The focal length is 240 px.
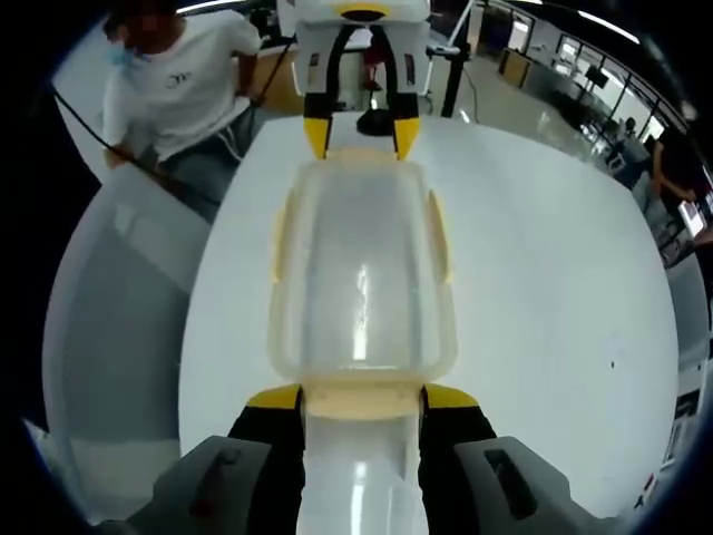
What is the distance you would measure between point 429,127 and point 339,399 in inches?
17.64

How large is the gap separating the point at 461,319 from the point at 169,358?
34.3 cm

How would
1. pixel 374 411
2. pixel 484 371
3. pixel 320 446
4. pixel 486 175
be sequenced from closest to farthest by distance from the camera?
pixel 374 411, pixel 320 446, pixel 484 371, pixel 486 175

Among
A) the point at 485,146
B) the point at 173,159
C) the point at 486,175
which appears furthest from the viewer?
the point at 173,159

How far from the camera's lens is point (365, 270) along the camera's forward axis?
0.592 ft

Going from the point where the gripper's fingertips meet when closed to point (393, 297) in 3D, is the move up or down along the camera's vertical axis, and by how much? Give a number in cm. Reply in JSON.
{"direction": "up", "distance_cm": 3.9}

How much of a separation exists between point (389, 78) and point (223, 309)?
0.894 ft

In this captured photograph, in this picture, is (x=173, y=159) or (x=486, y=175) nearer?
(x=486, y=175)

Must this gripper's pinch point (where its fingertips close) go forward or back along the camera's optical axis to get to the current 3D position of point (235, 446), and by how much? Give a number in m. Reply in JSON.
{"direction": "back", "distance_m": 0.076}

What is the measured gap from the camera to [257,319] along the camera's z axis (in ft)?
0.734

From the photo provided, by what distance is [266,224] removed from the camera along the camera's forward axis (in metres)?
0.272

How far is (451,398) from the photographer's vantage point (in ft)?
0.284

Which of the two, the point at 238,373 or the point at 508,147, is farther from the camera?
the point at 508,147

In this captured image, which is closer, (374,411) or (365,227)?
(374,411)

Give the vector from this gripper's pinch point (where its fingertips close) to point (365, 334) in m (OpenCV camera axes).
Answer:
(-0.007, -0.014, 0.031)

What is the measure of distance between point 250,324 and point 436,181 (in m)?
0.297

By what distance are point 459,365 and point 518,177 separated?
33.2 cm

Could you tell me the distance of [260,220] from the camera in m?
0.275

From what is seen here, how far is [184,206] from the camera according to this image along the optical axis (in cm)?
24.5

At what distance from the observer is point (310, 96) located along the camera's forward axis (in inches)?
5.58

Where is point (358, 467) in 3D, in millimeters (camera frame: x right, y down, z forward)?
(-2, 178, 164)

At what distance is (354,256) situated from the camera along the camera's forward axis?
18.4cm

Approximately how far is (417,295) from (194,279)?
272mm

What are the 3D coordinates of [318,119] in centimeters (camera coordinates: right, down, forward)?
(-3.4, -12.4, 15.7)

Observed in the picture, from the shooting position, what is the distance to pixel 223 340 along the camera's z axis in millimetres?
213

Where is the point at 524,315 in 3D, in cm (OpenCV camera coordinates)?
(18.8, 4.8, 22.0)

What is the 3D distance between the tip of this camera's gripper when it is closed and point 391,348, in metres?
0.028
